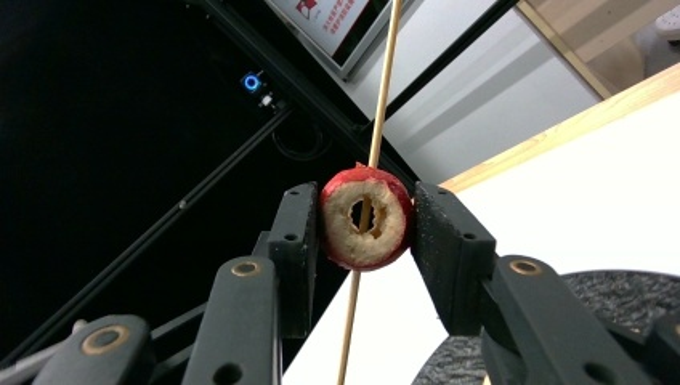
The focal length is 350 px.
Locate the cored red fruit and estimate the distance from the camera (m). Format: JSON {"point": [353, 244], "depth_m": 0.11}
